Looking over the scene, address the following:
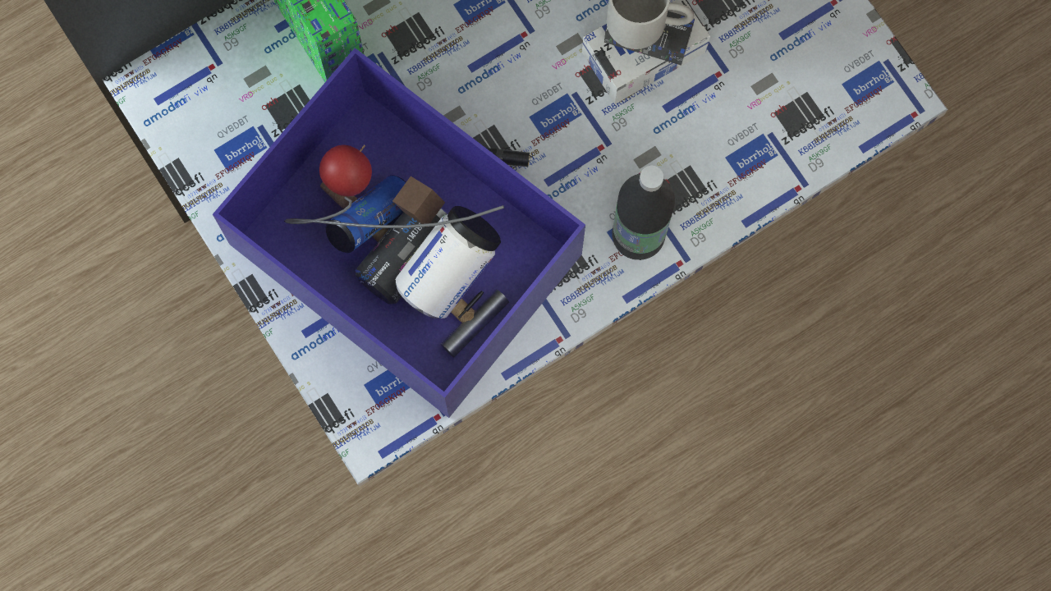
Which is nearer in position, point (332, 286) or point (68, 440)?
point (332, 286)

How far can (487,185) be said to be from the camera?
297.4cm

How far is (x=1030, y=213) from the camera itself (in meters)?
3.815

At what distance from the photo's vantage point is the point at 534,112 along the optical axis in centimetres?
300.1

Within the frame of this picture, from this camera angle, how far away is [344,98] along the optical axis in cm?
294.3

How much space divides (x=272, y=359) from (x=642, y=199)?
47.88 inches

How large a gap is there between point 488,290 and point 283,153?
0.346 m

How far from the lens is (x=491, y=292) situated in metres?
2.941

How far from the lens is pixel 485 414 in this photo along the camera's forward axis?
3.732 m

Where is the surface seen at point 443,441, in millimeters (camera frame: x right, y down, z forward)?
(-146, 260, 3722)

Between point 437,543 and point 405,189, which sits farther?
point 437,543

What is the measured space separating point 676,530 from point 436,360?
92.2cm

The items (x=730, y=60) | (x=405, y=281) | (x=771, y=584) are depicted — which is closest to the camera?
(x=405, y=281)

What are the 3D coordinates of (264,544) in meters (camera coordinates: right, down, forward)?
(-0.460, 0.440, 3.681)

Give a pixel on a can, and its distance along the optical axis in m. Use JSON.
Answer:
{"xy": [366, 213], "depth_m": 2.876}

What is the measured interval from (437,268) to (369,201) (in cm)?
16.3

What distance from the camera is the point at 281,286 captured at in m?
2.945

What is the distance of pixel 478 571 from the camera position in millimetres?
3672

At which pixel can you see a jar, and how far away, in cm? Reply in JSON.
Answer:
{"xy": [447, 263], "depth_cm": 279.4}
